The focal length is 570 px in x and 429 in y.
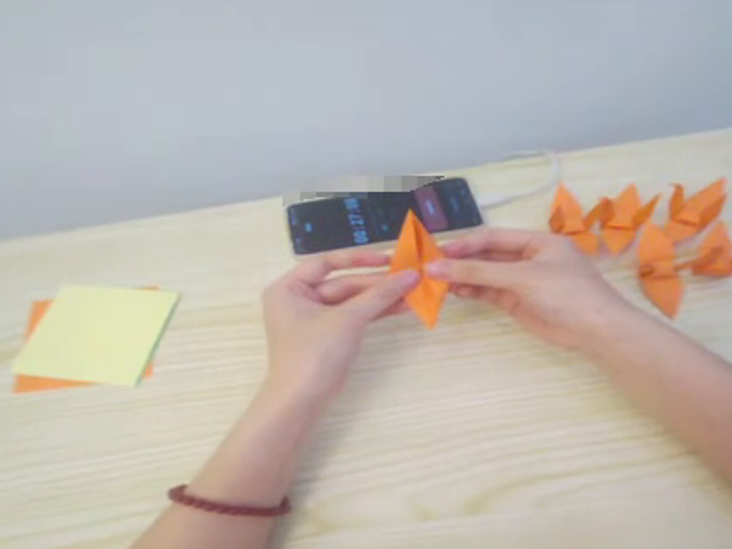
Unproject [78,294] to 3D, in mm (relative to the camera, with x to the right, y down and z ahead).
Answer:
(-218, 22, 444)

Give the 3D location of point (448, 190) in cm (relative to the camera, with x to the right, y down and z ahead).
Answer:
(6.5, -8.3, 45.5)

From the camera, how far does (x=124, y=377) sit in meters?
0.39

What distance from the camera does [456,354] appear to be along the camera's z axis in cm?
36.0

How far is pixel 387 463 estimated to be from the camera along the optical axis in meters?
0.32

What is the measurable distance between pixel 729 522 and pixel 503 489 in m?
0.12

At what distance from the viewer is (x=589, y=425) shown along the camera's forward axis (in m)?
0.31

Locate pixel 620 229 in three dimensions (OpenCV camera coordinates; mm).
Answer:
(183, -42, 412)

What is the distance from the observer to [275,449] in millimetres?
278

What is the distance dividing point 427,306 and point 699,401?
158 mm

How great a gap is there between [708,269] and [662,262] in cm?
3.8

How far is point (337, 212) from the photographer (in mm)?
461

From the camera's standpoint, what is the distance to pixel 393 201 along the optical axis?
0.46 metres

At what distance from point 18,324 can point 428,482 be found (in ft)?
1.11

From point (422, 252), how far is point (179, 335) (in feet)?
0.64

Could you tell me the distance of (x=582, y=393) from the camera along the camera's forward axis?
33.0cm

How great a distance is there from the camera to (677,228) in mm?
402
